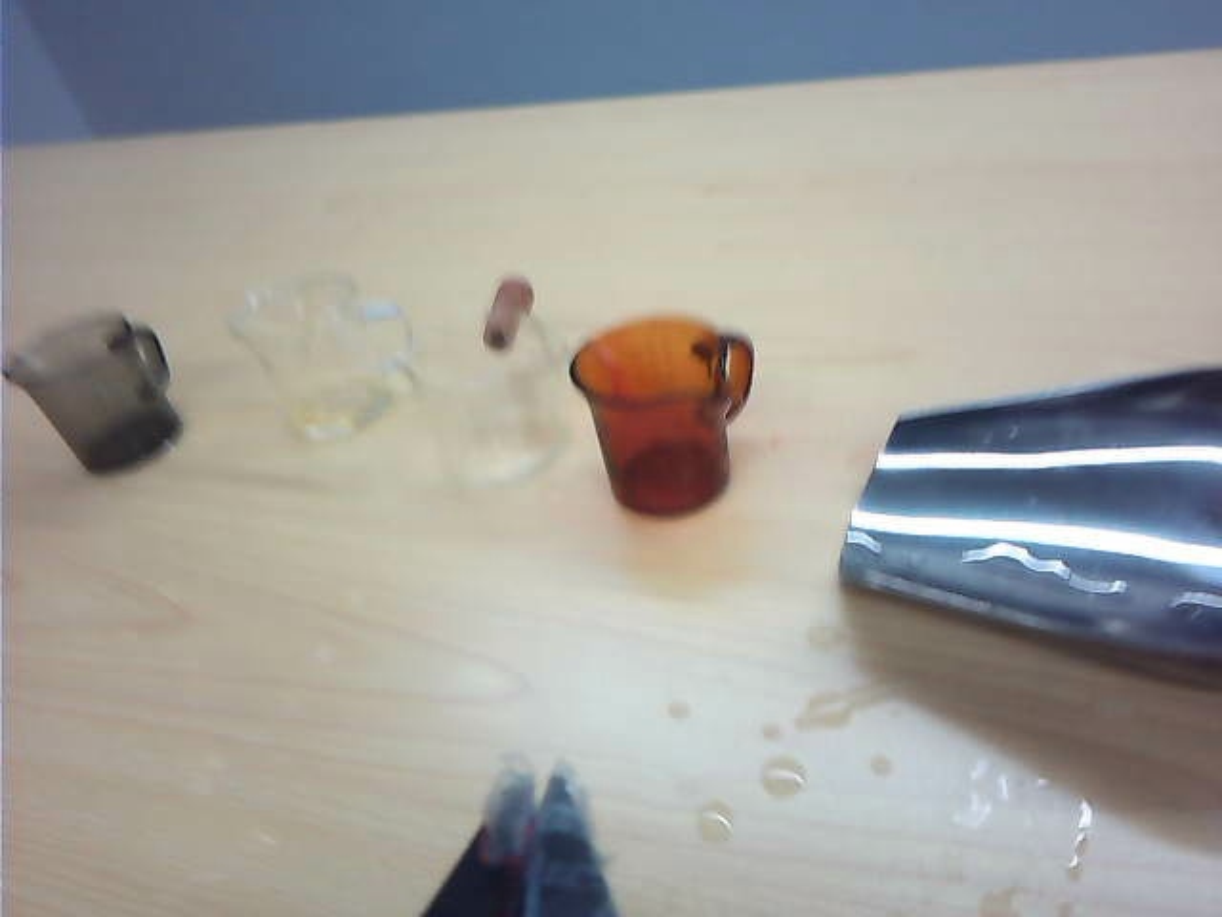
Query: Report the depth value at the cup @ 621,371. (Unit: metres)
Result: The cup @ 621,371 sits about 0.337 metres away.
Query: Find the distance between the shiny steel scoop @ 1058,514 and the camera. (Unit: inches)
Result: I'd estimate 11.4 inches.
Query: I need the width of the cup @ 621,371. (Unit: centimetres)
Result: I'd estimate 6.4 centimetres.
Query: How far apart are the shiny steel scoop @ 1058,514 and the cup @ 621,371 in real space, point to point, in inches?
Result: 6.3 inches
